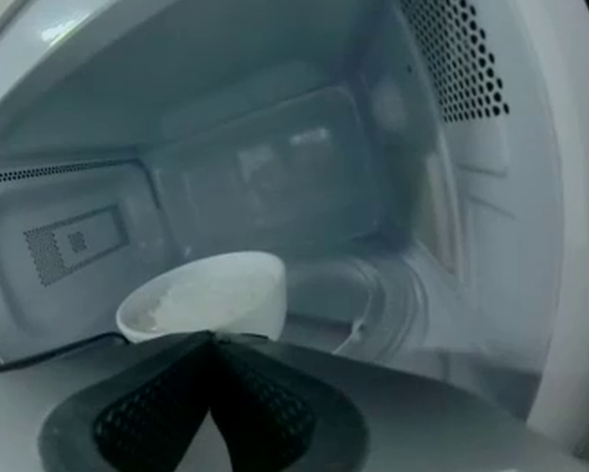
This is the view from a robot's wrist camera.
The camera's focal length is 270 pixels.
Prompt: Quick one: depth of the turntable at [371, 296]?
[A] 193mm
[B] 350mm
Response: A

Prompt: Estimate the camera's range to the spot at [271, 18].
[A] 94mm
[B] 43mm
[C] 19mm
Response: A

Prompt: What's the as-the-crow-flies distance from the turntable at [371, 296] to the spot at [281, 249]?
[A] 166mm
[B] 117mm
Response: A

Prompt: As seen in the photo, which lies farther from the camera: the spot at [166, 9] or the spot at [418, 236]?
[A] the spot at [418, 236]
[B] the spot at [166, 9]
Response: A

